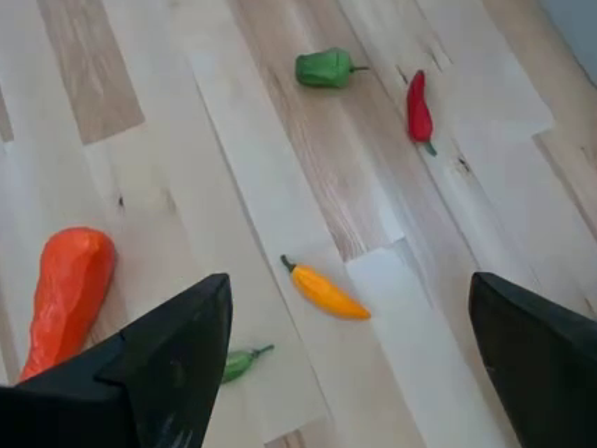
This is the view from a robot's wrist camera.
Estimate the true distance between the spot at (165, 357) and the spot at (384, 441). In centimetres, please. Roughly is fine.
about 23 centimetres
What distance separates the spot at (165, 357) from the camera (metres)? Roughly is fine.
about 0.07 metres
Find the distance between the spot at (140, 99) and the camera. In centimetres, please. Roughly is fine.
about 33 centimetres
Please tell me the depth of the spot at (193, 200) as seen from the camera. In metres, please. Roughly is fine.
about 0.31 metres
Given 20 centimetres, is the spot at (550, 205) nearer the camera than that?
nope
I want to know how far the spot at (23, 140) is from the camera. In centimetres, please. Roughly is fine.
about 32 centimetres
